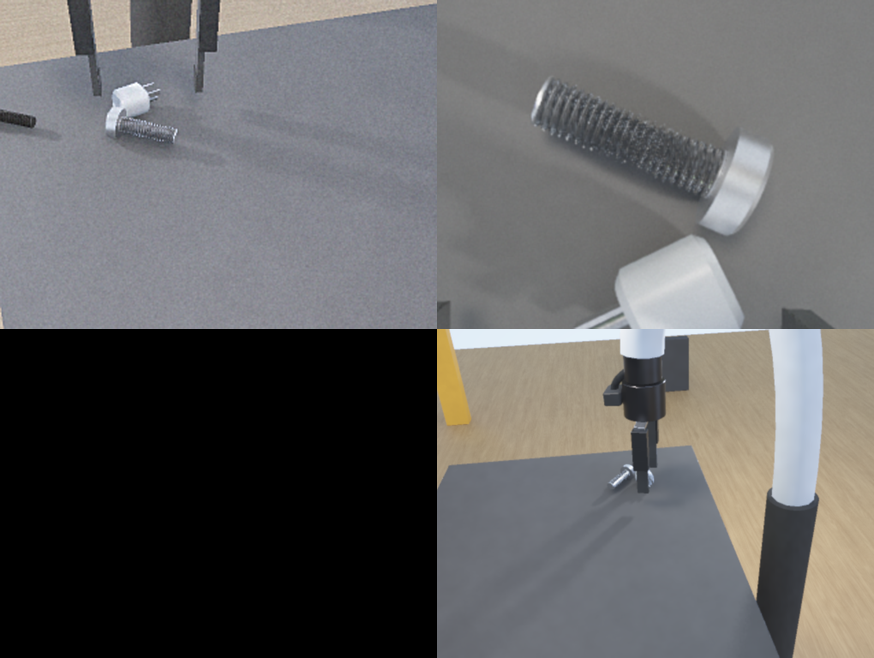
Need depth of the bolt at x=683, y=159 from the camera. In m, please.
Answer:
Depth: 0.150 metres.
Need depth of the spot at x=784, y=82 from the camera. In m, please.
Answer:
Depth: 0.172 metres.
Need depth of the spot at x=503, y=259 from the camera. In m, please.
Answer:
Depth: 0.169 metres.
